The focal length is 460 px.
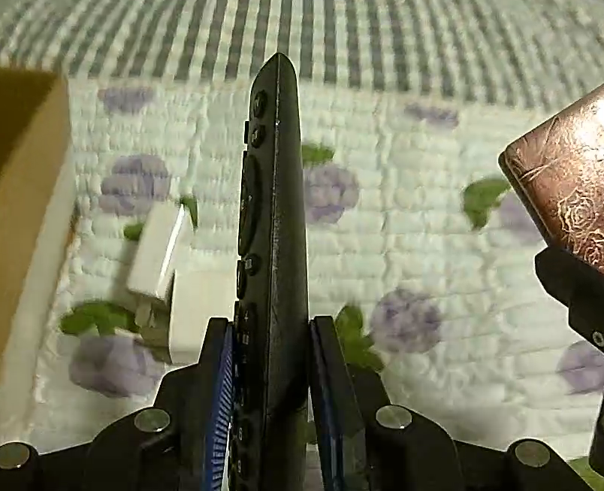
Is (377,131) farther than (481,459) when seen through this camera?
Yes

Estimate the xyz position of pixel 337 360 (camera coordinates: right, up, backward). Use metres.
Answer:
(0.008, -0.025, -0.098)

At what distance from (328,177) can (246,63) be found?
0.366 ft

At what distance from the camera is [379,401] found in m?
0.087

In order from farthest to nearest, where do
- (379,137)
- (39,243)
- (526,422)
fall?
(379,137), (526,422), (39,243)

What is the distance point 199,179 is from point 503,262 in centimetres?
19.9

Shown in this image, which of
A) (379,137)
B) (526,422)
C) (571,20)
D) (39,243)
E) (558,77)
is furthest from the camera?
(571,20)

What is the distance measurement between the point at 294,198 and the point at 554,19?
1.455ft

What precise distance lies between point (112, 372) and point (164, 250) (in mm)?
71

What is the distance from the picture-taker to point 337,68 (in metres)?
0.329

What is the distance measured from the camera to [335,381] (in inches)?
3.60

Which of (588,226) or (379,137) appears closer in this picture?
(588,226)

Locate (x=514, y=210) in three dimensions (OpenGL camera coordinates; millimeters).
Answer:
(144, 22, -290)

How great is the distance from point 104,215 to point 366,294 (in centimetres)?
16.7

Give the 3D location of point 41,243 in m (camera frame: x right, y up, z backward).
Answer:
(-0.122, -0.001, -0.194)

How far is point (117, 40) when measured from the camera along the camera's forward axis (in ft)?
1.067

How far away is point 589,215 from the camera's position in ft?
0.430

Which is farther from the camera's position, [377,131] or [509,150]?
[377,131]

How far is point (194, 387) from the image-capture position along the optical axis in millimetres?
88

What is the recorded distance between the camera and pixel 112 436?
73 millimetres

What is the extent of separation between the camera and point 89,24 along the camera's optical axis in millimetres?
330

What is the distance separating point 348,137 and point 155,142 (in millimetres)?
130

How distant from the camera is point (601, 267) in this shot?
0.128 meters
